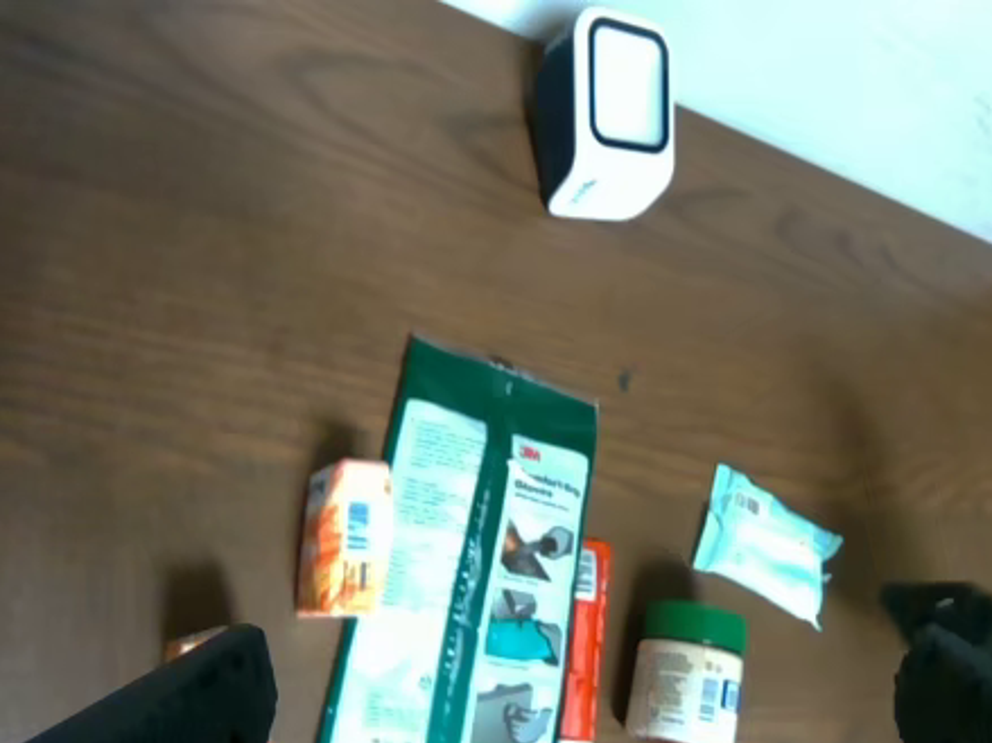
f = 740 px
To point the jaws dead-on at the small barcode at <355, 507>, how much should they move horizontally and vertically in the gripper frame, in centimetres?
You'd move 11 centimetres left and 13 centimetres down.
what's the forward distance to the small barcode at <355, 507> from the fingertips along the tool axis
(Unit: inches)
9 inches more.
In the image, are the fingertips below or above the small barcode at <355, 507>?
In the image, the fingertips are below the small barcode at <355, 507>.
